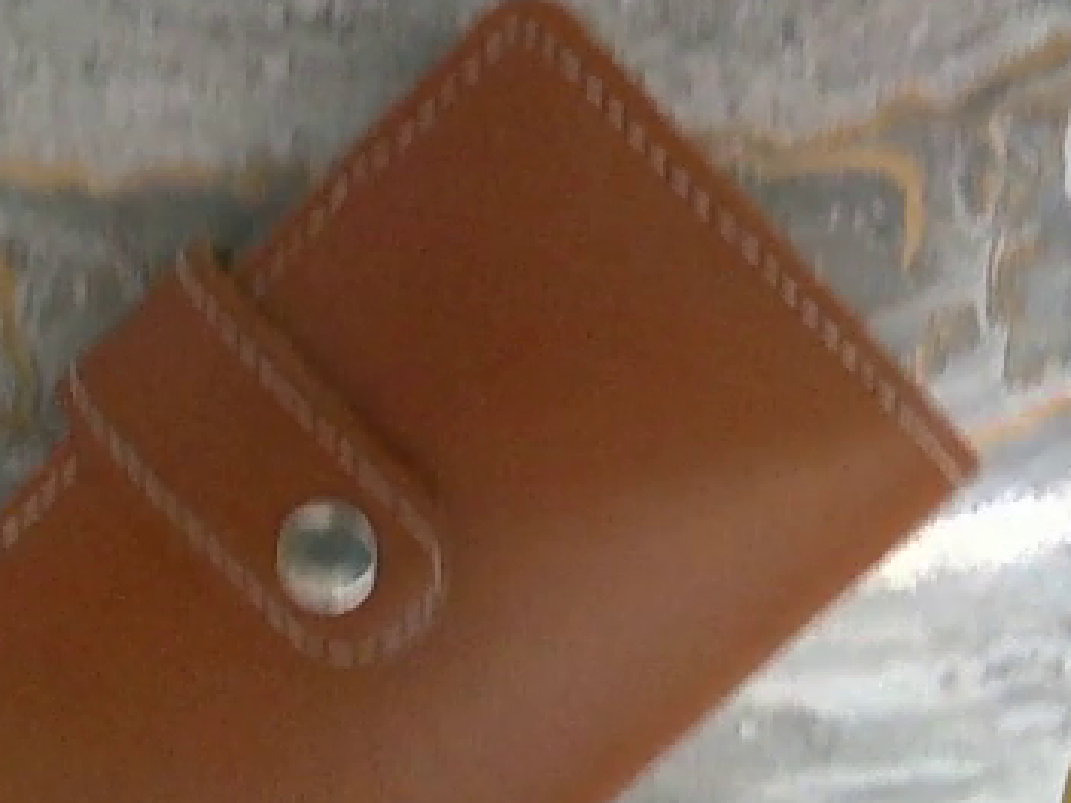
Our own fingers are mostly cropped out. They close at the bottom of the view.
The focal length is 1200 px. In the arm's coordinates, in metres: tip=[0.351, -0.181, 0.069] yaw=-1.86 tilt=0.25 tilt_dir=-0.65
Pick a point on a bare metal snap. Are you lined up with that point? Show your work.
Bare metal snap: at (330, 549)
Where the gripper would land: (448, 610)
Gap right in the image ≈ -0.011 m
Gap up in the image ≈ 0.008 m
Image right, in the arm's axes = (cos(yaw), sin(yaw)) = (cos(-1.86), sin(-1.86)) = (-0.285, -0.958)
Image up, in the arm's axes = (-sin(yaw), cos(yaw)) = (0.958, -0.285)
Move = gap right × image right + gap up × image up = -0.011 × (-0.285, -0.958) + 0.008 × (0.958, -0.285) = (0.011, 0.008) m
Target = tip + move = (0.351, -0.181) + (0.011, 0.008) = (0.362, -0.173) m
Length of the move = √(0.011² + 0.008²) = 0.014 m
Lined up (within 0.02 m)? 0.014 < 0.02, so yes
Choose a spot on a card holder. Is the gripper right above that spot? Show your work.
Card holder: at (436, 494)
Where the gripper would land: (448, 610)
Gap right in the image ≈ 0.000 m
Gap up in the image ≈ 0.011 m
Image right, in the arm's axes = (cos(yaw), sin(yaw)) = (cos(-1.86), sin(-1.86)) = (-0.285, -0.958)
Image up, in the arm's axes = (-sin(yaw), cos(yaw)) = (0.958, -0.285)
Move = gap right × image right + gap up × image up = 0.000 × (-0.285, -0.958) + 0.011 × (0.958, -0.285) = (0.011, -0.003) m
Target = tip + move = (0.351, -0.181) + (0.011, -0.003) = (0.362, -0.184) m
Length of the move = √(0.011² + (-0.003)²) = 0.011 m
Lined up (within 0.02 m)? 0.011 < 0.02, so yes
